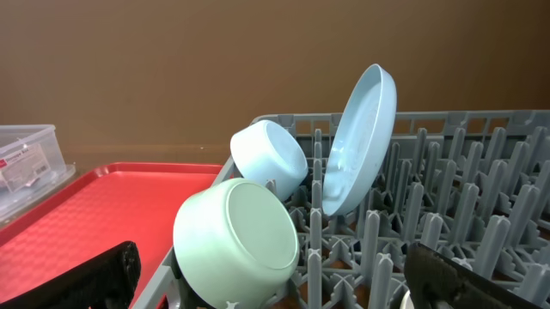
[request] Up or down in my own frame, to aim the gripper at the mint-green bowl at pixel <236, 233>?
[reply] down
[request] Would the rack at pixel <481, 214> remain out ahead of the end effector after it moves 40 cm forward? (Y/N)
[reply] N
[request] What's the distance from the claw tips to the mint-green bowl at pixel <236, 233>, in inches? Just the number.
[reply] 4.8
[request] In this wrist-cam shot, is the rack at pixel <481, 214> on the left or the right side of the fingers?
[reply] right
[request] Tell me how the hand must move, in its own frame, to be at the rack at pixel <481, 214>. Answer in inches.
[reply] right by 10.4 / down by 5.7 / forward by 8.6
